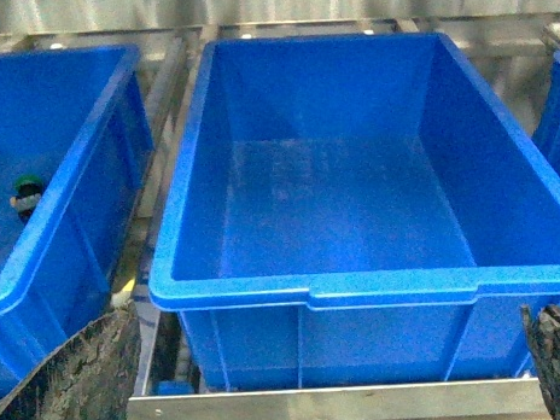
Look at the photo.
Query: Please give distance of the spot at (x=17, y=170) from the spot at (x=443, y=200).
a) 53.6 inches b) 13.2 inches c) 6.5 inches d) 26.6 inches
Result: d
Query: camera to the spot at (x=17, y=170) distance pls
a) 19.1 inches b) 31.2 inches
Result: b
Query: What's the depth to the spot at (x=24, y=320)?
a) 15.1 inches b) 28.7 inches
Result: a
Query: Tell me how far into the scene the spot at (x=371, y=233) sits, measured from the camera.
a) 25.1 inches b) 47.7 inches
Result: a
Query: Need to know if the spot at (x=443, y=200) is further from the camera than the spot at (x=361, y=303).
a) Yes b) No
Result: a
